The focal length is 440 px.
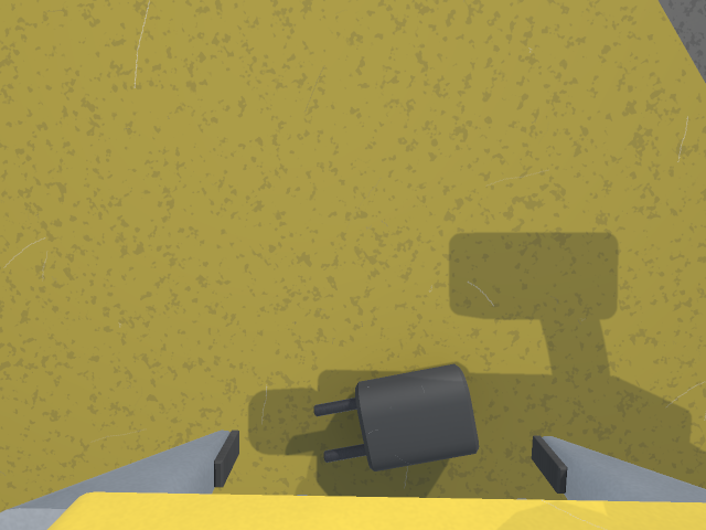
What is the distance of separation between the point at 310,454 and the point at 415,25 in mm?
176

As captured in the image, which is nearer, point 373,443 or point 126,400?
point 373,443

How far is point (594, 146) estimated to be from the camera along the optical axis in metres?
0.171

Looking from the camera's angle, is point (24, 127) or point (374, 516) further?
point (24, 127)

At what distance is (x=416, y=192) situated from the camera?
0.573ft

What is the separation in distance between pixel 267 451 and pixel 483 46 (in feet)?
0.600

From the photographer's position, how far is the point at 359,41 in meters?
0.170

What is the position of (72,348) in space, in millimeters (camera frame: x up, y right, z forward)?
(-35, -117, 185)

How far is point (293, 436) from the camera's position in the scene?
0.610ft

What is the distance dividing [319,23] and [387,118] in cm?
4.4

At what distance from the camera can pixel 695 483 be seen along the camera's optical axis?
18.3 centimetres

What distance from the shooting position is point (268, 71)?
0.563 ft

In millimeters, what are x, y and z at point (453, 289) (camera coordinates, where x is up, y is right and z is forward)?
(-10, 40, 178)

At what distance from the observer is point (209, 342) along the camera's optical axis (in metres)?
0.183

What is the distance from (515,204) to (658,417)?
105 millimetres

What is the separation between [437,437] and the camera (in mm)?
161
